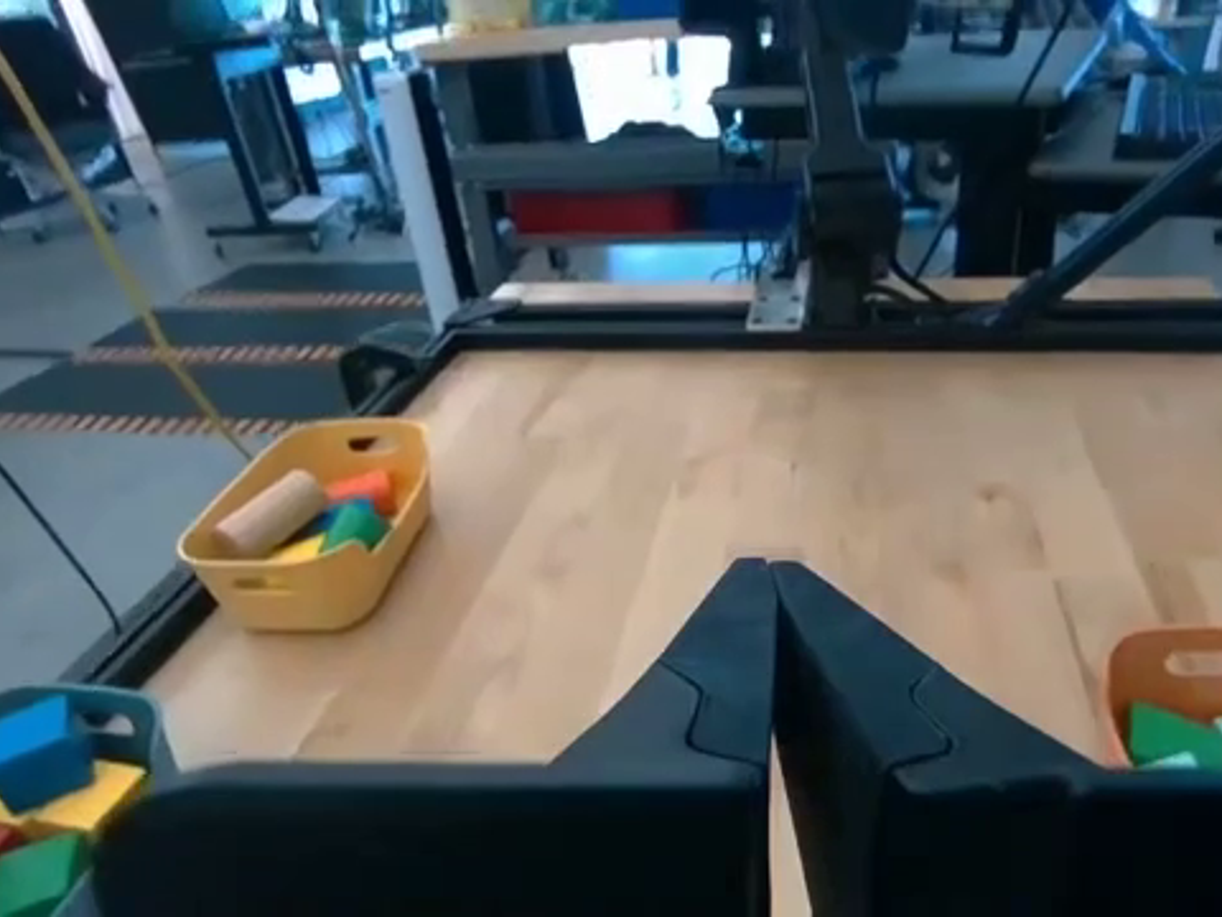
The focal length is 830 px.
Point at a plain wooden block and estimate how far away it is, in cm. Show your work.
Position in the image: (258, 526)
Edges: (227, 548), (319, 484)
Span in pixels = √((319 − 227)² + (548 − 484)²) = 112 px
Actual span ≈ 6.2 cm
Distance = focal length × actual span ÷ span in pixels = 830 × 6.2 ÷ 112 = 45.9 cm
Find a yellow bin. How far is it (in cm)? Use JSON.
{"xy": [314, 594], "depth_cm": 44.4}
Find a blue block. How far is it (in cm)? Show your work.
Position in the image: (36, 762)
Edges: (16, 711), (53, 800)
Span in pixels = √((53 − 16)² + (800 − 711)²) = 96 px
Actual span ≈ 4.0 cm
Distance = focal length × actual span ÷ span in pixels = 830 × 4.0 ÷ 96 = 34.6 cm
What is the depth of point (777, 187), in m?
2.29
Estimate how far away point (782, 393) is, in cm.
67.5
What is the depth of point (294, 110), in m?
4.27
